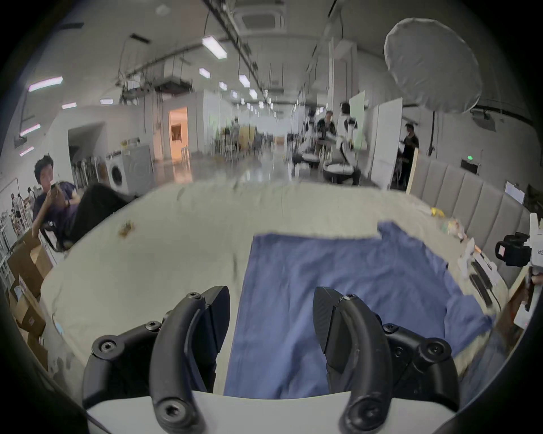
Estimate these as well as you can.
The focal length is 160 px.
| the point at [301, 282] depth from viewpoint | 0.343 m |
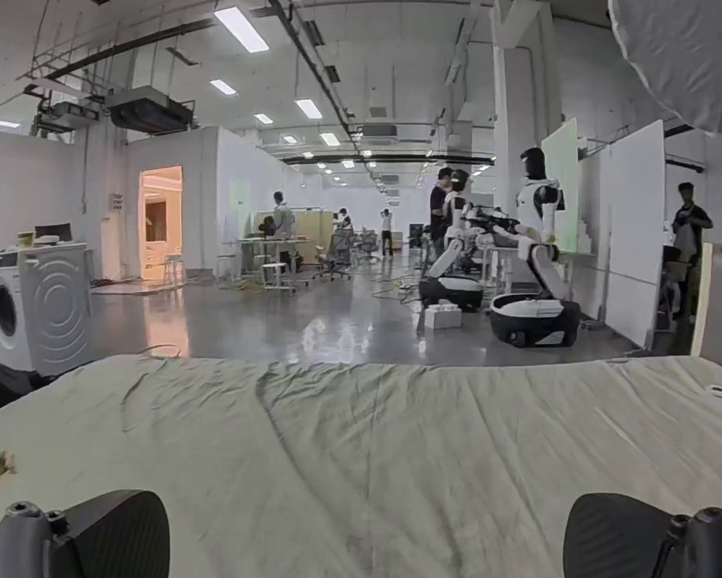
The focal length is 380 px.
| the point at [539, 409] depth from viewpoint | 0.724 m |
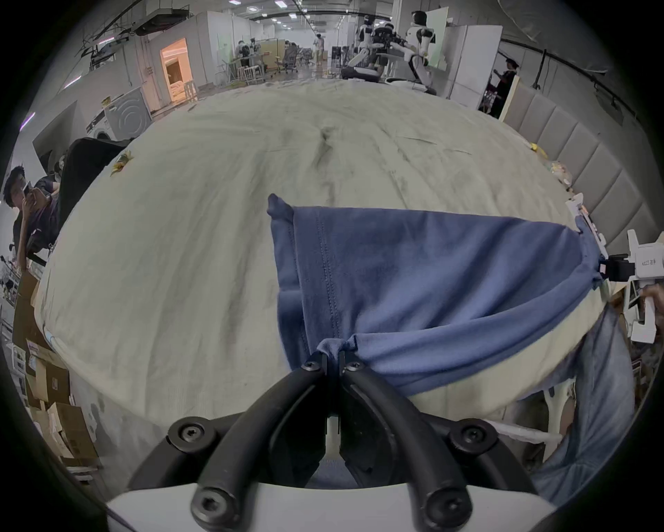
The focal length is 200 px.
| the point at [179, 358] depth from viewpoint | 0.111 m |
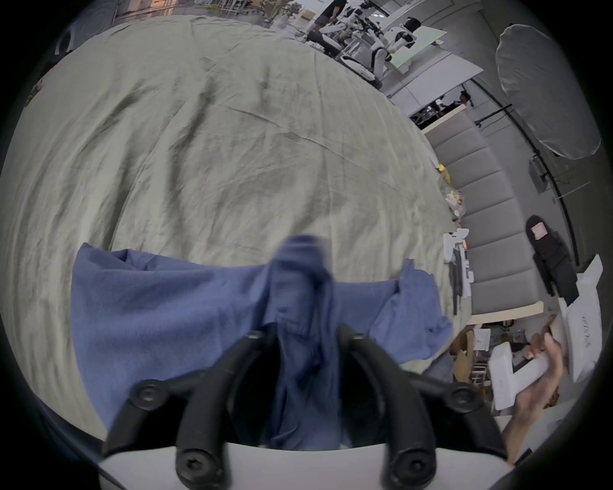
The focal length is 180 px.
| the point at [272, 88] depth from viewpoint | 0.224 m |
